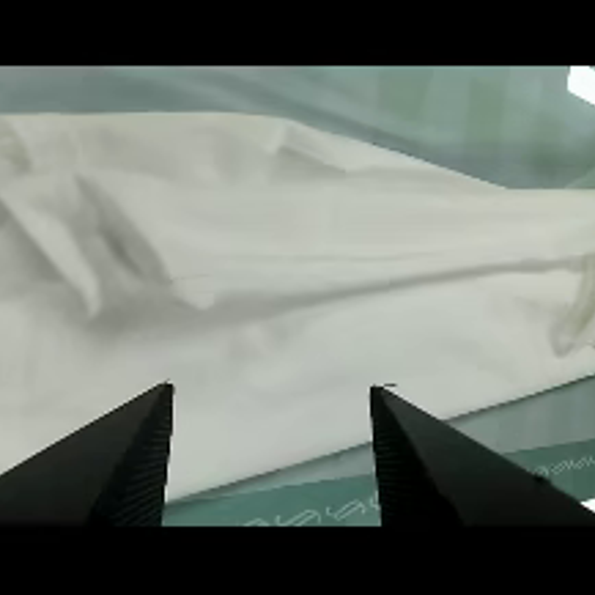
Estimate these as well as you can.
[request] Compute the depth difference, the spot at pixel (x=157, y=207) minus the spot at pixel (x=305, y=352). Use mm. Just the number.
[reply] -61
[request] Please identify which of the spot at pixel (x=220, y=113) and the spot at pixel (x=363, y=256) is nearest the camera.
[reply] spot at pixel (x=220, y=113)
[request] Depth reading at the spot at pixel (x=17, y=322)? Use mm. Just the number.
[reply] 232
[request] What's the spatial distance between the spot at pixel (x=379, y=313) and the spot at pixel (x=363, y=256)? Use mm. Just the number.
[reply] 35
